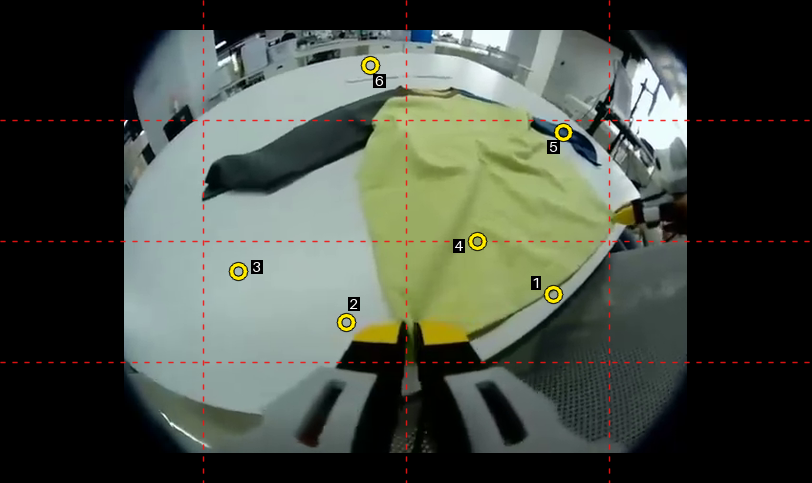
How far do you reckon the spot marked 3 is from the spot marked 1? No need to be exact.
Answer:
0.29 meters.
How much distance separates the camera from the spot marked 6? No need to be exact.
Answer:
0.50 meters.
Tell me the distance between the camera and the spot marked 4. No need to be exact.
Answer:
0.16 meters.
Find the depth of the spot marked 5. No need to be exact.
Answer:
0.31 meters.
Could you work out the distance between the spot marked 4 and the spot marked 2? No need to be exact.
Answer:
0.12 meters.
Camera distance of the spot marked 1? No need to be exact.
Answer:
0.14 meters.
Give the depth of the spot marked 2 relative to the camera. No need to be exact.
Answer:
0.13 meters.
